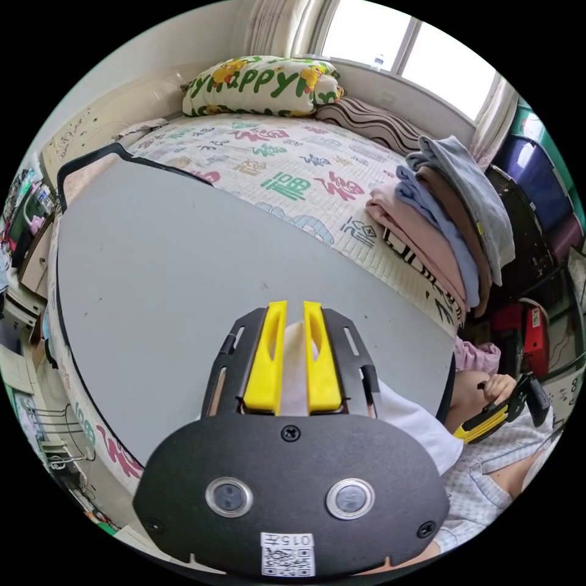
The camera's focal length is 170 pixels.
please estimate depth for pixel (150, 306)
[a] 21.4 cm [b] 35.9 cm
[a] 21.4 cm
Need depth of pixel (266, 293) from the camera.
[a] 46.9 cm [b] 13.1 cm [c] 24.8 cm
[c] 24.8 cm
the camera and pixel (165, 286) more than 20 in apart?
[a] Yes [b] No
[b] No
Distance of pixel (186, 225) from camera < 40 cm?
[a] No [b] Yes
[b] Yes
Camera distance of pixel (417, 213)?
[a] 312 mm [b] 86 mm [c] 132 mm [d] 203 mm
[a] 312 mm
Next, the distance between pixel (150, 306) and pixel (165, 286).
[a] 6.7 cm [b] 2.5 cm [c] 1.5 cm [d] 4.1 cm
[d] 4.1 cm
